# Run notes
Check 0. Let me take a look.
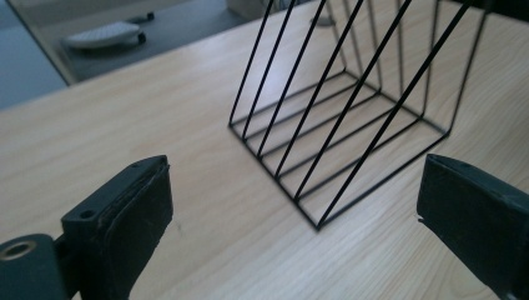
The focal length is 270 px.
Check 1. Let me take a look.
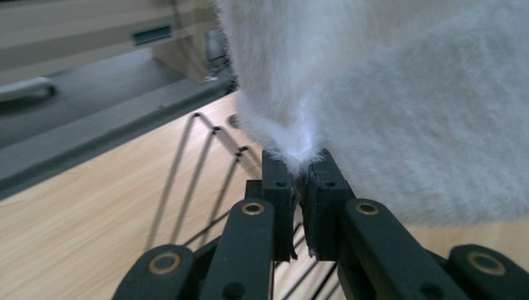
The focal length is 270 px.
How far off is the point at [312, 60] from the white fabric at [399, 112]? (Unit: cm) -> 4.0 centimetres.
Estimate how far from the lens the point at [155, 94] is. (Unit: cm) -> 161.6 centimetres.
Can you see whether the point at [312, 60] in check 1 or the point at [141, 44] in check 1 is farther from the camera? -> The point at [141, 44] in check 1.
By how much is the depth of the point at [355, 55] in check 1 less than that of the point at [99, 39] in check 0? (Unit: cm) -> 140.9 centimetres.
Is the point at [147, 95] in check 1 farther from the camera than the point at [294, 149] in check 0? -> Yep.
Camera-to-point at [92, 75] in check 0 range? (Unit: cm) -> 146.5 centimetres.
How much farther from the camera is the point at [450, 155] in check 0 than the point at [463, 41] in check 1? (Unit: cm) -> 17.9 centimetres.
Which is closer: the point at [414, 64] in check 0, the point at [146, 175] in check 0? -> The point at [146, 175] in check 0.
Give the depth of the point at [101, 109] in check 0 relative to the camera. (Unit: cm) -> 35.1 centimetres.
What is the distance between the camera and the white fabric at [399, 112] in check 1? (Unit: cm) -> 10.7 centimetres.
